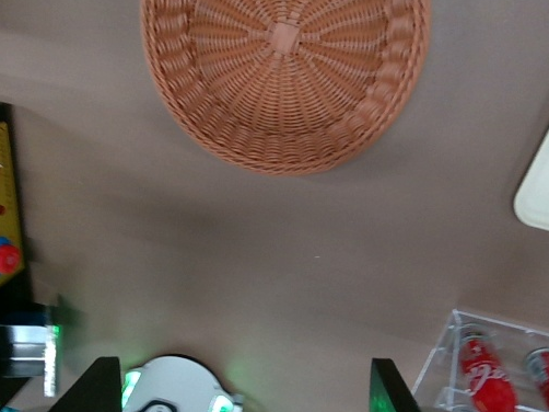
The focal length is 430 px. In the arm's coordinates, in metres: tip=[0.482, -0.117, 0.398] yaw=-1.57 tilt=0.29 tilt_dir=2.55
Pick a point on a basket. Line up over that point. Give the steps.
Basket: at (285, 52)
Going straight down, the gripper lands at: (319, 151)
Error right in the picture ≈ -0.041 m
Error up in the picture ≈ 0.105 m
Picture right, in the arm's axes = (cos(yaw), sin(yaw)) = (cos(-1.57), sin(-1.57)) = (0.001, -1.000)
Picture up, in the arm's axes = (-sin(yaw), cos(yaw)) = (1.000, 0.001)
Move = error right · picture right + error up · picture up = -0.041 · (0.001, -1.000) + 0.105 · (1.000, 0.001) = (0.105, 0.041) m
Target = tip + move = (0.482, -0.117) + (0.105, 0.041) = (0.587, -0.076) m
Distance to move = √(0.105² + 0.041²) = 0.113 m
Lined up to begin with (within 0.02 m)? 0.113 ≥ 0.02, so no
